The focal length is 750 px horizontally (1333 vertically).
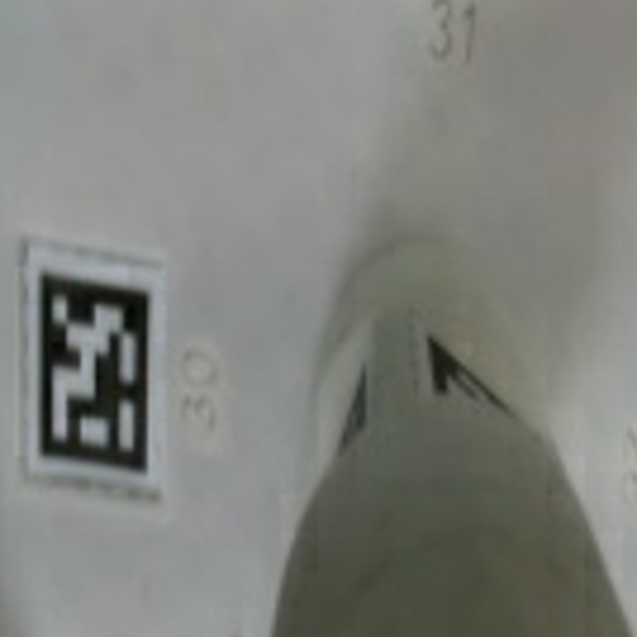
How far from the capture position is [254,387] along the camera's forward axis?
144 mm

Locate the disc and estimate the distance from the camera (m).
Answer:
[149, 102], 0.138 m

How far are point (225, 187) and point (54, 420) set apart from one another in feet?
0.137

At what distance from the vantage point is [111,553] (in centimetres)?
15.2

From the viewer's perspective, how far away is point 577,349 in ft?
0.447

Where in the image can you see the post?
(444, 525)

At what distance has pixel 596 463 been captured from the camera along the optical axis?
139 mm

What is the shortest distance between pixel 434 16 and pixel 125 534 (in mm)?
81

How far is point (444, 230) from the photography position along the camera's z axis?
0.446ft

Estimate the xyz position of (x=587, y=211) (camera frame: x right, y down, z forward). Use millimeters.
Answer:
(49, -11, 133)

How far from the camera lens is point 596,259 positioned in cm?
13.4

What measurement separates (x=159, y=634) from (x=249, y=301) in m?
0.043

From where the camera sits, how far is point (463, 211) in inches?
5.32

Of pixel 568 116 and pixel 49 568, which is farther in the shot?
pixel 49 568

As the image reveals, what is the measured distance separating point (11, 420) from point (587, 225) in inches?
4.29

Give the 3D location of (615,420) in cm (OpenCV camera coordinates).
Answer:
(5.6, 1.1, 13.7)

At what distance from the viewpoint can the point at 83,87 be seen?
0.138m
